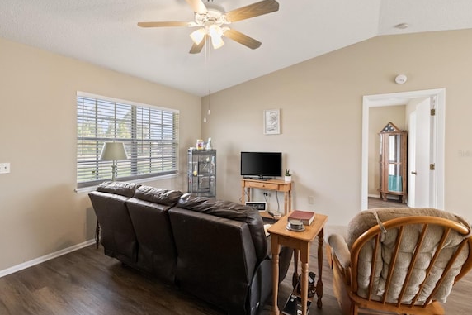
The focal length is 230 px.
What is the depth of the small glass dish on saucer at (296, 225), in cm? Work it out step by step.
Edges: (286, 224), (305, 226)
Real size ≈ 12.8 cm
Size in pixels = √((305 - 286)² + (226 - 224)²) = 19 px
Distance = focal length · real size / size in pixels = 230 · 12.8 / 19 = 154.9 cm
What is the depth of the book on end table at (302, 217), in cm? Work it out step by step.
Edges: (289, 215), (313, 219)
Real size ≈ 18.8 cm
Size in pixels = √((313 - 289)² + (219 - 215)²) = 24 px
Distance = focal length · real size / size in pixels = 230 · 18.8 / 24 = 180.2 cm
